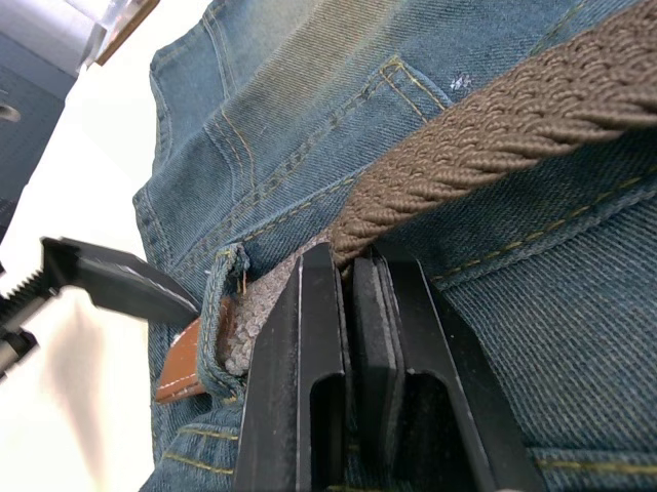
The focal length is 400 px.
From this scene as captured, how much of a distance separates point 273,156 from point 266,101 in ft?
0.108

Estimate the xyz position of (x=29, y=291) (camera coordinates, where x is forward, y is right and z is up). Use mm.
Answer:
(166, -125, -20)

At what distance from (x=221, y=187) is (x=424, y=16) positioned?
0.107 metres

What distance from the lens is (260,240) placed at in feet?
0.455

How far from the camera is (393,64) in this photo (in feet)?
0.441

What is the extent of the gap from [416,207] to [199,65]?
0.279 metres

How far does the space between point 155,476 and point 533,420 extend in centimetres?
9.9

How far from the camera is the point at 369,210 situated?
78 mm

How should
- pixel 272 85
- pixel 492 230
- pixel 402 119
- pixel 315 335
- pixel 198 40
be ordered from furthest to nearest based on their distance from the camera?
pixel 198 40, pixel 272 85, pixel 402 119, pixel 492 230, pixel 315 335

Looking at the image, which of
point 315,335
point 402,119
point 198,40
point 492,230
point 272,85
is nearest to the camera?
point 315,335

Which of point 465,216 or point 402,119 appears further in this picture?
point 402,119

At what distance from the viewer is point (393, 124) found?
0.123 metres

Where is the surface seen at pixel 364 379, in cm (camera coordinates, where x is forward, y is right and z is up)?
(6.1, 0.5, -2.1)

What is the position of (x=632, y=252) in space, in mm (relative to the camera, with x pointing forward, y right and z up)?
(71, 54, -2)

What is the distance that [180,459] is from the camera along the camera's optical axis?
10.9 centimetres

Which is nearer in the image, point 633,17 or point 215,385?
point 633,17

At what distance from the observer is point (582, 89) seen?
0.066 meters

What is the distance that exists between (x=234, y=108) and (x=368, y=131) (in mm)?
89

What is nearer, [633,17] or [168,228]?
[633,17]

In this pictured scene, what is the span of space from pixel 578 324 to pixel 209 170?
6.41 inches

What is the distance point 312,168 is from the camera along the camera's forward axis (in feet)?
0.468

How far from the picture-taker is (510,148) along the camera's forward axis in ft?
0.224

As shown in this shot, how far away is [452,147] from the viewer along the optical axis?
2.98 inches
